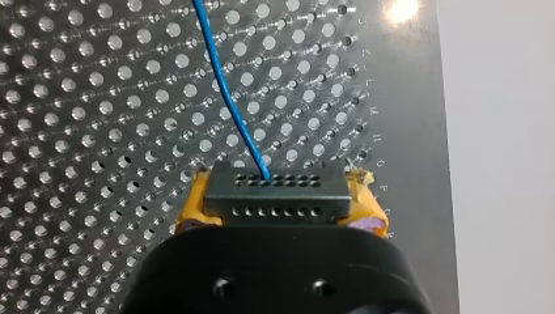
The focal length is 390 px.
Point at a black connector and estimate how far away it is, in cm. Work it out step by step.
Pixel: (275, 199)
Edges: (205, 192), (351, 199)
Span in pixels = sqrt((351 - 205)^2 + (199 - 192)^2) = 146 px
Real span ≈ 4.1 cm
Depth = focal length * real span / span in pixels = 390 * 4.1 / 146 = 11.0 cm
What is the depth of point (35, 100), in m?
0.275
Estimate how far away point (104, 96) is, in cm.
27.8
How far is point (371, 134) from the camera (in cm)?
31.2
